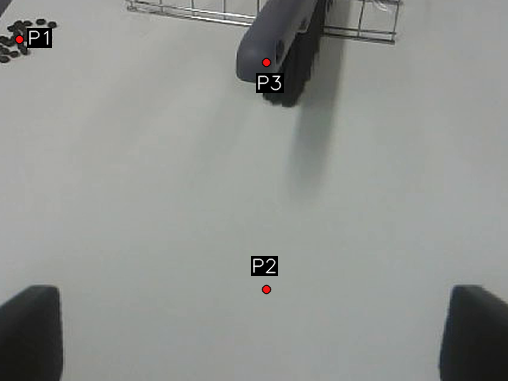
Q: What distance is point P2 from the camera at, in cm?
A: 41.8 centimeters
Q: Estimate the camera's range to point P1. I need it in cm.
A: 61.8 centimeters
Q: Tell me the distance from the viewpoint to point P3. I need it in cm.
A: 38.2 centimeters
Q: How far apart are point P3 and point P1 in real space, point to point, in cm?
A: 35.2 centimeters
